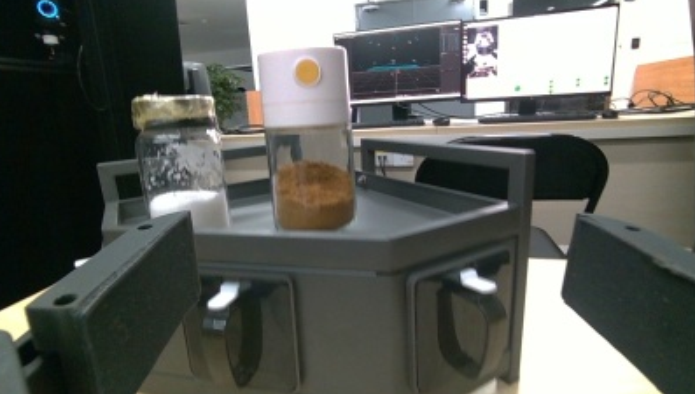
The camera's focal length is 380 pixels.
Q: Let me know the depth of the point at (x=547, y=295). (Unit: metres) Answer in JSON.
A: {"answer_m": 0.378}
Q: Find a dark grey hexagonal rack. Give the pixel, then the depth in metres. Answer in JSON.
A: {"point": [342, 253], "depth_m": 0.180}
